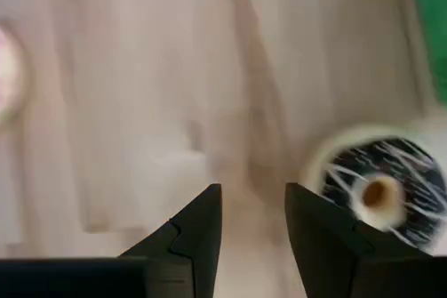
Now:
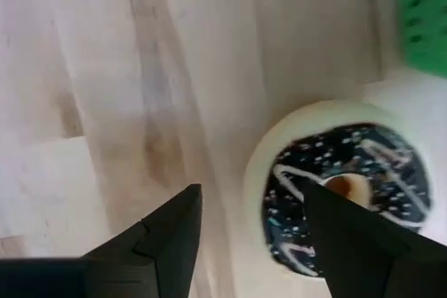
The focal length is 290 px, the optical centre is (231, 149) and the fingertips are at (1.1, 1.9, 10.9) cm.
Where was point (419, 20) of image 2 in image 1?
[446, 62]
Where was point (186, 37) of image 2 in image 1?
[281, 86]
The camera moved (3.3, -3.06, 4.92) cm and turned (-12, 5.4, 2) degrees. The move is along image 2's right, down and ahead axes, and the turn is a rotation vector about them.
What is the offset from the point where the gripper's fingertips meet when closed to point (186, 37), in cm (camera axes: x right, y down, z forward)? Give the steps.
In image 1: (281, 86)
Lens distortion: small
With the camera's turn undone = (281, 86) rotated by (12, -5.4, -2) degrees = (252, 18)
Shift in x = 252 - 186 = 66 px
Pixels from centre = 252 - 231 = 21 px
Depth = (focal length * move right - pixels from centre * move ahead) / shift = (290 * 3.3 - 21 * 4.92) / 66 = (957 - 103.32) / 66 = 853.68 / 66 = 12.9 cm
Right of the camera = (x - centre x) * depth / focal length = (186 - 231) * 12.9 / 290 = -2.0 cm
Down from the camera = (y - centre y) * depth / focal length = (37 - 149) * 12.9 / 290 = -5.0 cm
Offset = (right, down, depth) - fingertips = (-2.0, -5.0, 12.9) - (1.1, 1.9, 10.9) = (-3.1, -6.9, 2.0) cm
Would the fingertips close on that exact spot? no
